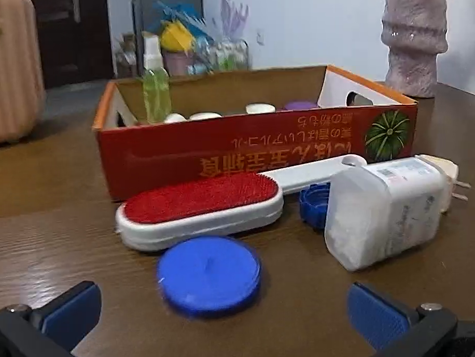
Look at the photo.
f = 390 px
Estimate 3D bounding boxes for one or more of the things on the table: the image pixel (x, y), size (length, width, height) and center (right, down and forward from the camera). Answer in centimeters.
- blue round lid: [201, 275]; [6.2, 5.7, 1.7]; [-1.8, 6.5, 24.0] cm

